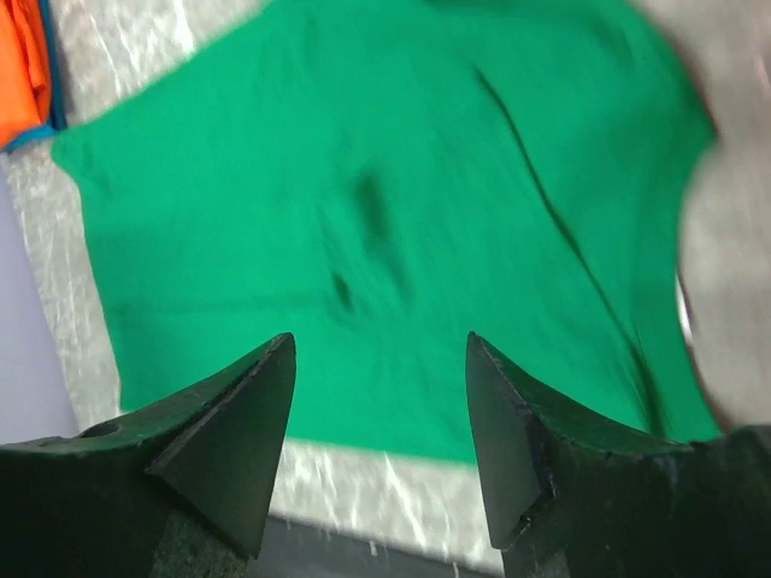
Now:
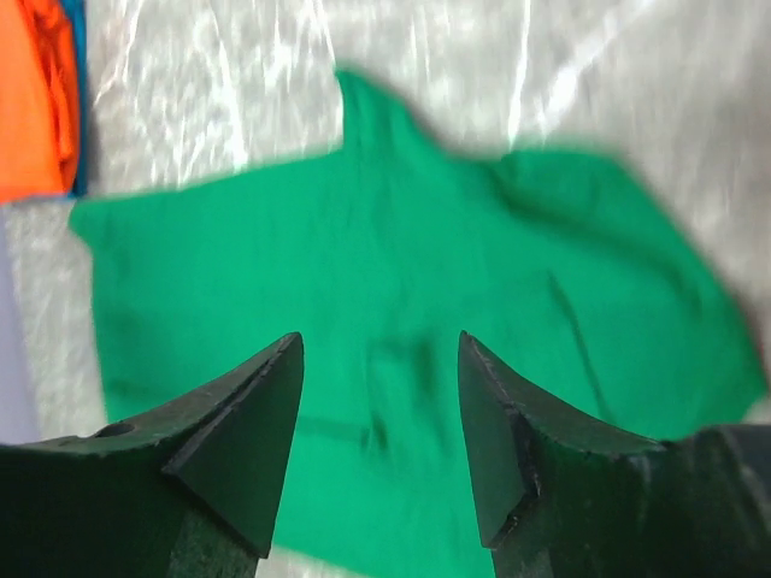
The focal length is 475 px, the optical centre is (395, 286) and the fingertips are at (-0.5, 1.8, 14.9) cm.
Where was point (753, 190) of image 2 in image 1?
out of view
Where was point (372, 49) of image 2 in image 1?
out of view
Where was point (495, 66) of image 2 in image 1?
out of view
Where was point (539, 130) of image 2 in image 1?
out of view
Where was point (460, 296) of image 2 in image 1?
[396, 117]
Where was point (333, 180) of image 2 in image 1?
[268, 33]
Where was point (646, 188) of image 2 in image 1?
out of view
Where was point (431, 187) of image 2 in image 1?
[354, 6]
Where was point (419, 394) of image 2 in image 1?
[371, 237]
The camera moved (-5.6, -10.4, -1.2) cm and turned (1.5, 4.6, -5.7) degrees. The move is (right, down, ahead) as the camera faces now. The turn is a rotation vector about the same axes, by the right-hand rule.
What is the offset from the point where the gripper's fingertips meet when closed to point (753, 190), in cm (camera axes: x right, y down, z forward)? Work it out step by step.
Same point in image 1: out of view, so can't triangulate
Estimated depth: about 23.2 cm
Right of the camera: about 17.8 cm
Down from the camera: about -4.7 cm
From the fingertips = (right, down, depth) - fingertips = (17.8, -4.7, 23.2) - (-0.5, 1.8, 14.9) = (18.3, -6.5, 8.3) cm
Between the fingers? no
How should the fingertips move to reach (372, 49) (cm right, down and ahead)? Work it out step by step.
Same point in image 1: out of view, so can't triangulate
Estimated depth: about 32.6 cm
Right of the camera: about -1.5 cm
Down from the camera: about -16.4 cm
From the fingertips = (right, down, depth) - fingertips = (-1.5, -16.4, 32.6) - (-0.5, 1.8, 14.9) = (-1.0, -18.2, 17.7) cm
Between the fingers? no
